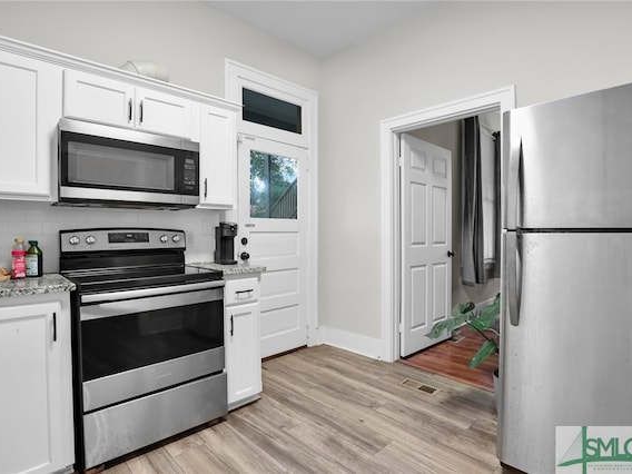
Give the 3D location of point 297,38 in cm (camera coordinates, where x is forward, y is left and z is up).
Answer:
(331, 17, 184)

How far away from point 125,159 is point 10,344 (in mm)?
1058

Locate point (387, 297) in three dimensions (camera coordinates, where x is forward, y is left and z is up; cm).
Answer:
(320, -64, -54)

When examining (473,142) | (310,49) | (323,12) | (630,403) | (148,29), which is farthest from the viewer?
(473,142)

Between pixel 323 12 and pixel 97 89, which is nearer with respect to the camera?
pixel 97 89

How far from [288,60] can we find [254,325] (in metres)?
2.51

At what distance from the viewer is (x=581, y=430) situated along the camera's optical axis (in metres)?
1.42

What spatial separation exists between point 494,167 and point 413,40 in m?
2.61

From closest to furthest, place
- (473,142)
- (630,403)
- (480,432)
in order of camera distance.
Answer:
1. (630,403)
2. (480,432)
3. (473,142)

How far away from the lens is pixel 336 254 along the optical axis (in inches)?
142

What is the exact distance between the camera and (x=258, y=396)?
7.98 feet

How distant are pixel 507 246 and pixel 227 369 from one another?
1.71m

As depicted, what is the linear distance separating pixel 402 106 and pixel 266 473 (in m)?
2.80

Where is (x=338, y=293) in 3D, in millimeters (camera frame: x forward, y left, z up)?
(3591, -229, -566)

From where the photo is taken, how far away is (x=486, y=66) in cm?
256

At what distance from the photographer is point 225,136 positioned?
2.52m

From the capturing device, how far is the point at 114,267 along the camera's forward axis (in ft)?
7.07

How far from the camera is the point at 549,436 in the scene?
1482mm

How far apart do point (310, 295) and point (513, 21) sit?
2.76m

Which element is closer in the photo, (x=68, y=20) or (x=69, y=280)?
(x=69, y=280)

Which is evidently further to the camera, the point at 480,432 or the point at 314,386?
the point at 314,386

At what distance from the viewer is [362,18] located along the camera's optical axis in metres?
3.02

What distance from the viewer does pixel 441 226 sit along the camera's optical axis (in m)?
3.69
